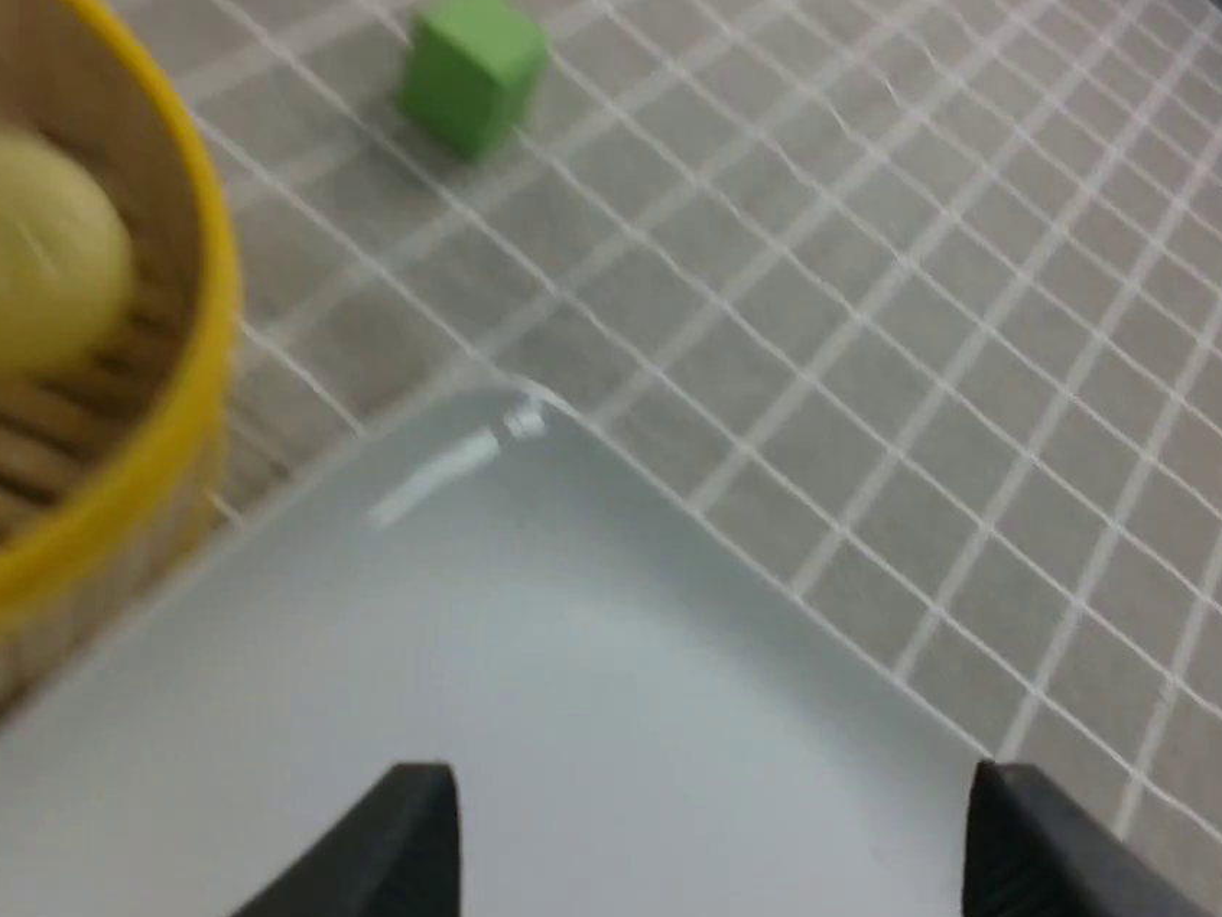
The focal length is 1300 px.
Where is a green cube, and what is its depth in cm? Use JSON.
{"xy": [477, 44], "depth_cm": 38.3}
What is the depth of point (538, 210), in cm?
42.0
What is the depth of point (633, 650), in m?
0.346
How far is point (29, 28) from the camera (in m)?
0.289
